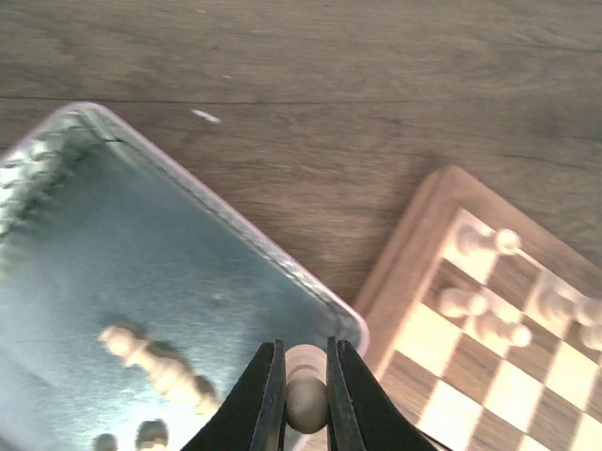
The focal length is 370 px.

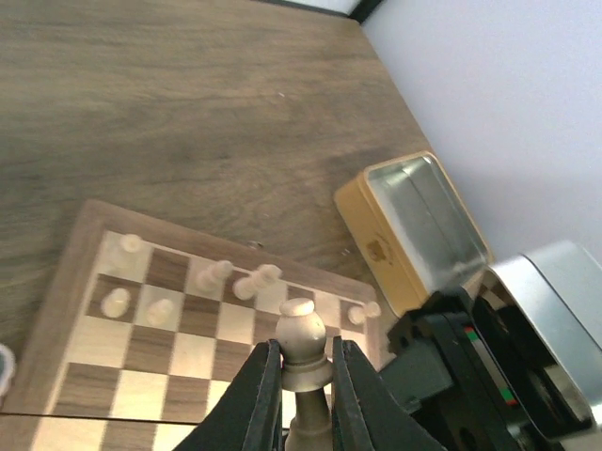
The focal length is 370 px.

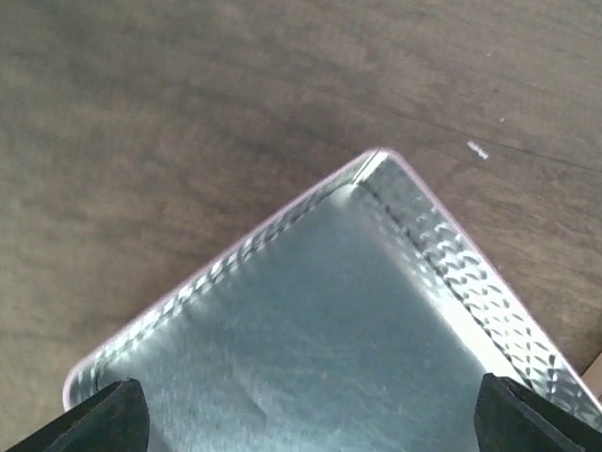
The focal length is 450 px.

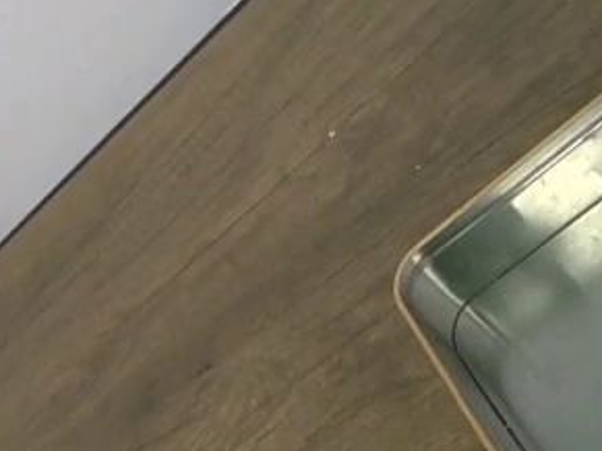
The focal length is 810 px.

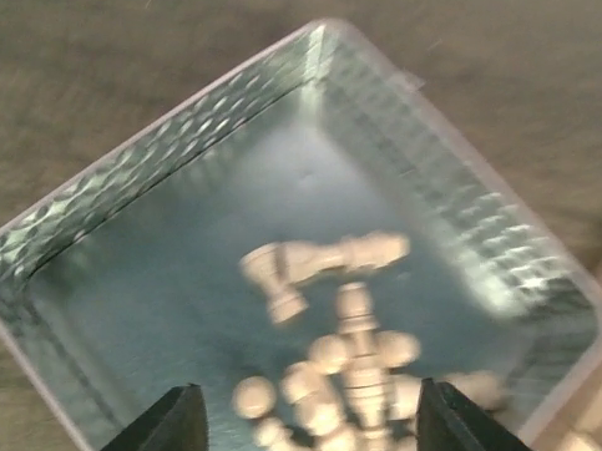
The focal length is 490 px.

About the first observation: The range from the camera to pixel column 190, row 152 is 216 millimeters.
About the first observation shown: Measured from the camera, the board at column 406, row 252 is 207 millimeters away.
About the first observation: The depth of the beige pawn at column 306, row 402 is 85 millimeters.
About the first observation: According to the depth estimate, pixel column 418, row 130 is 249 millimeters from the camera.
